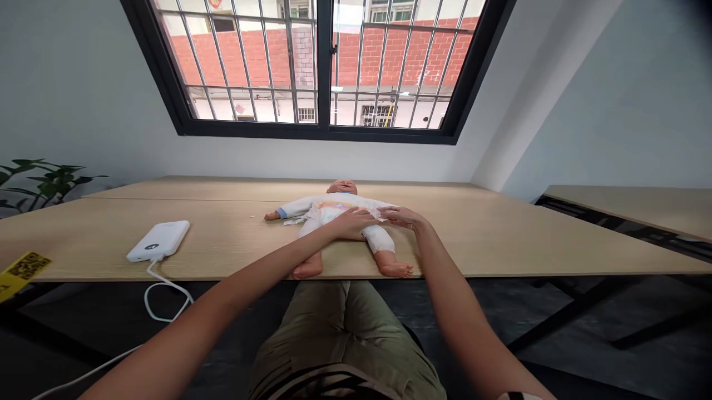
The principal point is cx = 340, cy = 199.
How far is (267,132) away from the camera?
3.033 feet

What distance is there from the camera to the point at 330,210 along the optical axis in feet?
1.51

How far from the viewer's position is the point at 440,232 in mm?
1102

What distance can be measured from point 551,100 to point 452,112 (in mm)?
344

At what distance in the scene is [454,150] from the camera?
1097 mm

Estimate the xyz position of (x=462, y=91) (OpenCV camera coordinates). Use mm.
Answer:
(589, -689, 846)

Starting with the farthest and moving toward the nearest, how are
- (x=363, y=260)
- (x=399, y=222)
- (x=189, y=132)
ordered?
(x=189, y=132)
(x=399, y=222)
(x=363, y=260)

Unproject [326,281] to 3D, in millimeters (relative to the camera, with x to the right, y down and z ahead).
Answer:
(-38, 299, 479)

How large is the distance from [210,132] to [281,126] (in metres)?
0.36

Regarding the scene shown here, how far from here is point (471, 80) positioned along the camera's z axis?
31.77 inches

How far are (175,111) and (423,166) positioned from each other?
141.5 cm

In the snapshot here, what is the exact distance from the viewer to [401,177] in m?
1.33

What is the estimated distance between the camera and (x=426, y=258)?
348 millimetres

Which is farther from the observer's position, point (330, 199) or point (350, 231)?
point (330, 199)

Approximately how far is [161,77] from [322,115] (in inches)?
27.28

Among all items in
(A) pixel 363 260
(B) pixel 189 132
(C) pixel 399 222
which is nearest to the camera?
(A) pixel 363 260

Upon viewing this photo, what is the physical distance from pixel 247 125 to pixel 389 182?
1.03 m

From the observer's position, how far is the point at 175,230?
1.406 ft

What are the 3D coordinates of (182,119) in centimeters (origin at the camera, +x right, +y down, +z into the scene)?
(-74.2, -49.2, 82.4)

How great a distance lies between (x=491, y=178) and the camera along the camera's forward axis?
3.221 feet

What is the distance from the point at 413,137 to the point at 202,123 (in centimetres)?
111.6
